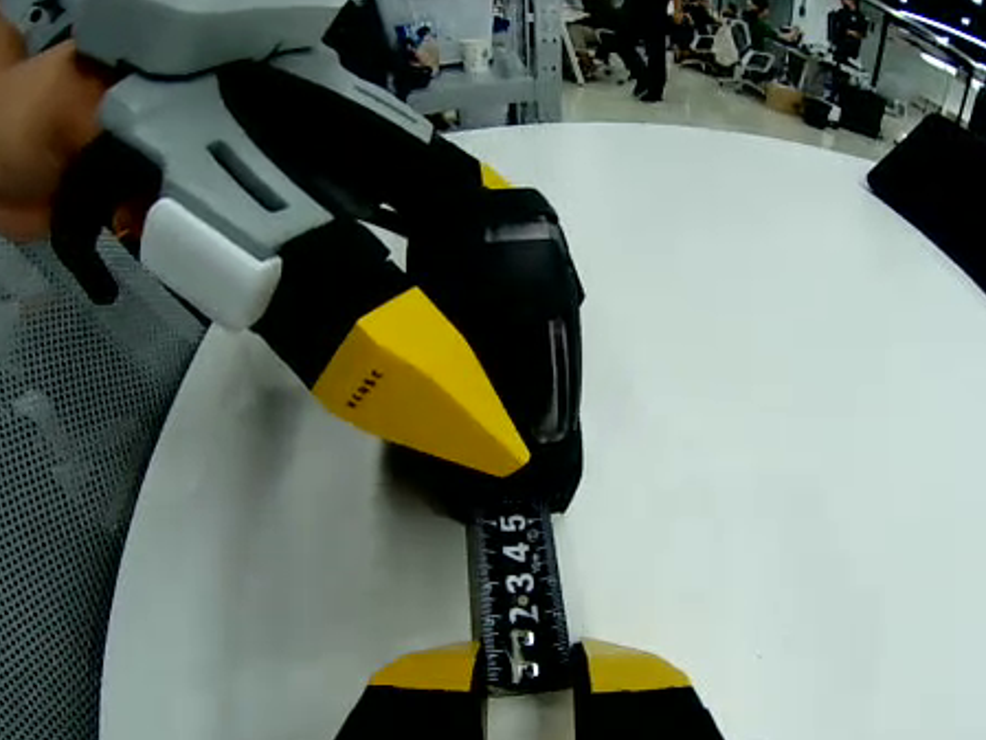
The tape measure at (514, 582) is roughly 0.02 metres across.
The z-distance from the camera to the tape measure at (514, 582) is 0.12 metres.
